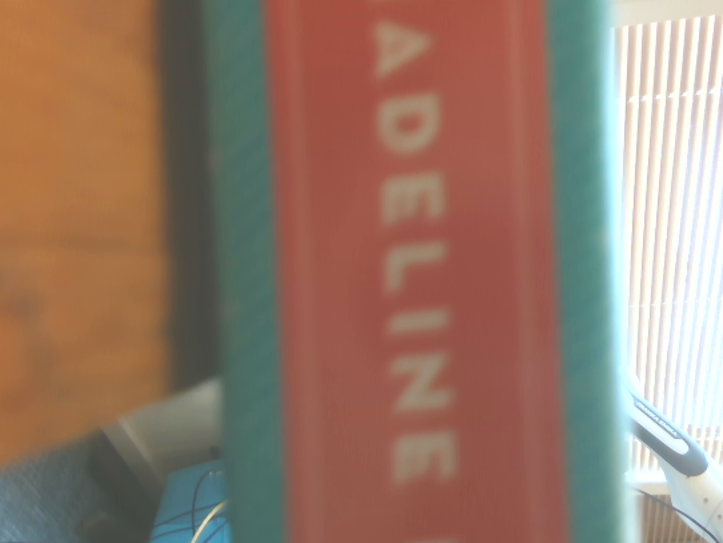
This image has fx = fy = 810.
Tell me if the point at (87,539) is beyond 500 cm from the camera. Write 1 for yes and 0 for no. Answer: 0
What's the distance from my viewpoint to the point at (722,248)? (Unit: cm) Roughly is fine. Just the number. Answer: 161
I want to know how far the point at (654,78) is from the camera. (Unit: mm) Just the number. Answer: 1357
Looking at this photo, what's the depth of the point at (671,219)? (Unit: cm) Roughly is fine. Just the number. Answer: 156
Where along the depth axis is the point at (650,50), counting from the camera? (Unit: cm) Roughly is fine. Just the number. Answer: 132
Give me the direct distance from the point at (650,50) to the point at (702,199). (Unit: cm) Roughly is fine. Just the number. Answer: 35
